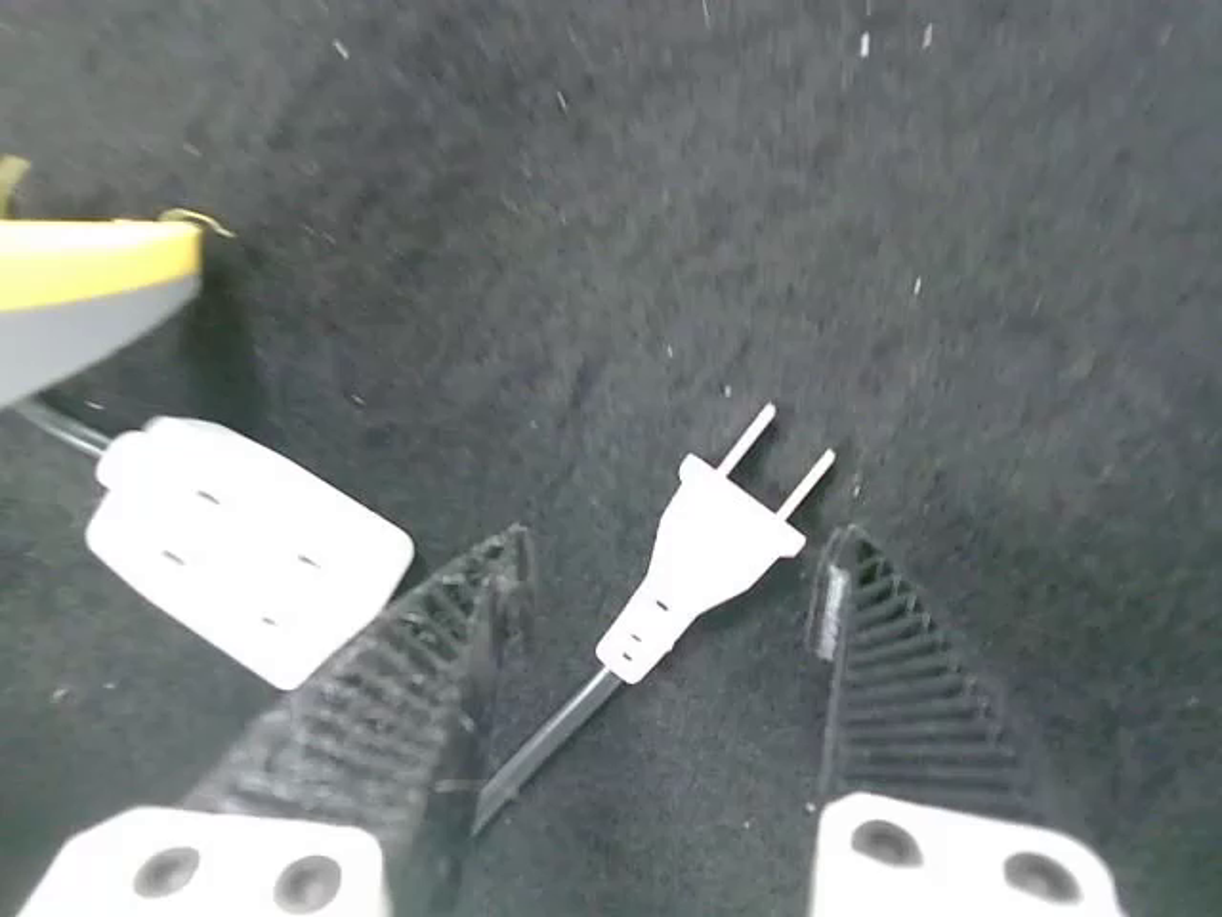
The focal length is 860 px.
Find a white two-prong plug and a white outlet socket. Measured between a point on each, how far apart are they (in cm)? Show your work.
White two-prong plug: at (716, 551), depth ~ 15.6 cm
White outlet socket: at (251, 547), depth ~ 15.1 cm
Difference in the image plane ~ 8.2 cm
Depth difference = 15.6 - 15.1 = 0.5 cm
Straight-line distance = sqrt(difference in the image plane**2 + depth difference**2) = sqrt(8.2**2 + 0.5**2) = 8.2 cm
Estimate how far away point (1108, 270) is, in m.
0.151
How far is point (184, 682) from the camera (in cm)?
17.0
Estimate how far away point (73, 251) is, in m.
0.124
